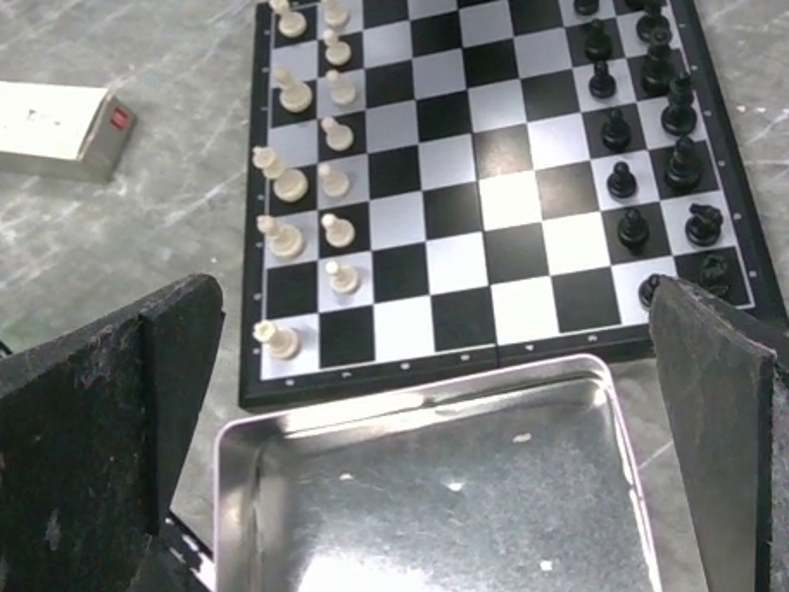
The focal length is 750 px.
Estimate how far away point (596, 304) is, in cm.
38.0
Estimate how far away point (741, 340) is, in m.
0.10
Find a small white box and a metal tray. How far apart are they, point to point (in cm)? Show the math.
Small white box: pixel (42, 128), depth ≈ 48.9 cm
Metal tray: pixel (442, 520), depth ≈ 36.3 cm
Gap in the image plane ≈ 33.6 cm
Depth gap = 48.9 − 36.3 = 12.6 cm
Distance = √(gap in the image plane² + depth gap²) = √(33.6² + 12.6²) = 35.9 cm
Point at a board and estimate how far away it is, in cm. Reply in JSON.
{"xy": [477, 166], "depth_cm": 42.8}
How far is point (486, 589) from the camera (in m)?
0.35
